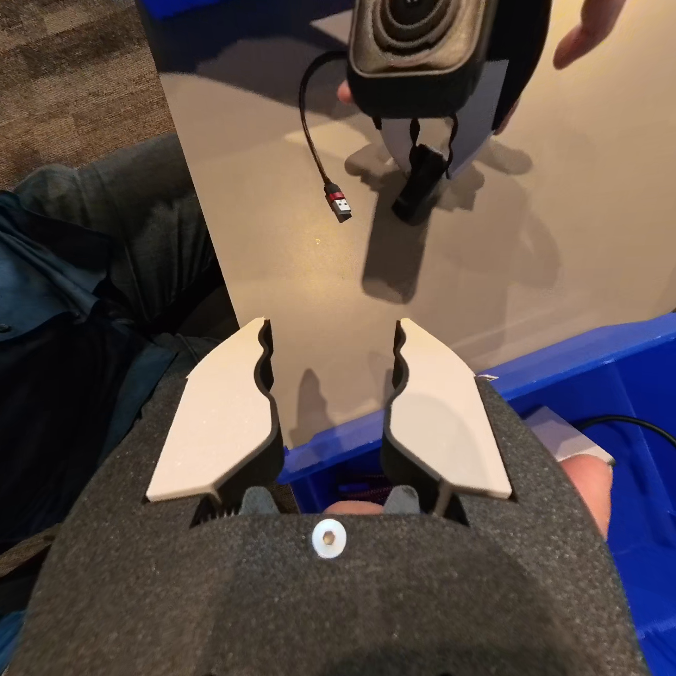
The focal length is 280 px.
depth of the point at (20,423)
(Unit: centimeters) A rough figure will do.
Approximately 29 centimeters.
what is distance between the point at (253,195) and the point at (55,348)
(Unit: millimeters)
Best guess: 276 millimeters.
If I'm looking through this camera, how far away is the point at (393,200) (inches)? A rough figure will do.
10 inches.
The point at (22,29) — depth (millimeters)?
It's 1071 millimeters away.
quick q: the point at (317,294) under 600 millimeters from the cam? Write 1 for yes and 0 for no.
1
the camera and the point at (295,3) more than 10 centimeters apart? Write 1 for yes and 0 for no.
1
